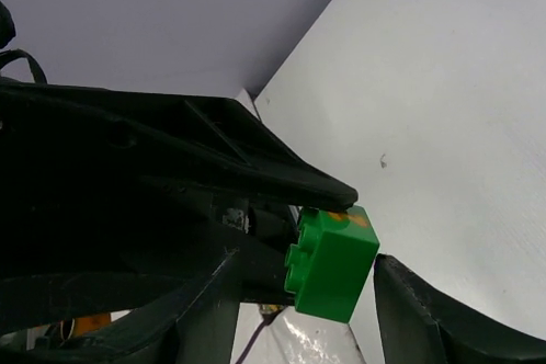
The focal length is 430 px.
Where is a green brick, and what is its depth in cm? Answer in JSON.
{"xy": [330, 259], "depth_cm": 13.8}
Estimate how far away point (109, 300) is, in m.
0.151
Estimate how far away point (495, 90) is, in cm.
42.6
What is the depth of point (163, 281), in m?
0.153
